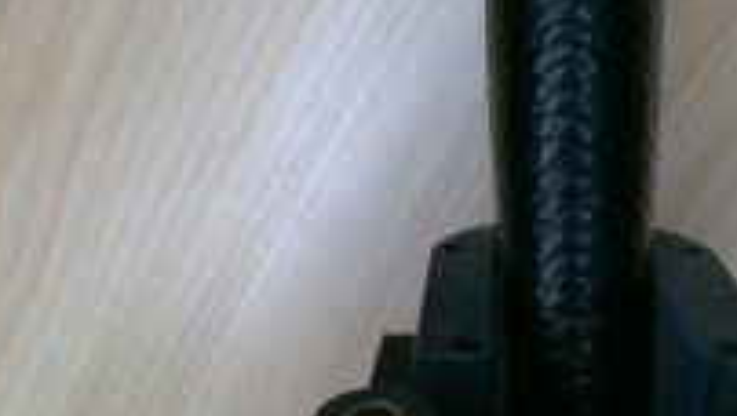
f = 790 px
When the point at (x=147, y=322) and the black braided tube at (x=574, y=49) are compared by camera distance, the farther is the point at (x=147, y=322).
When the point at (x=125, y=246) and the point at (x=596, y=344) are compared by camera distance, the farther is the point at (x=125, y=246).
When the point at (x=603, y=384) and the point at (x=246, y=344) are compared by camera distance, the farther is the point at (x=246, y=344).
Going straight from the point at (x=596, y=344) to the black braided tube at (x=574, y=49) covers 1.3 in.
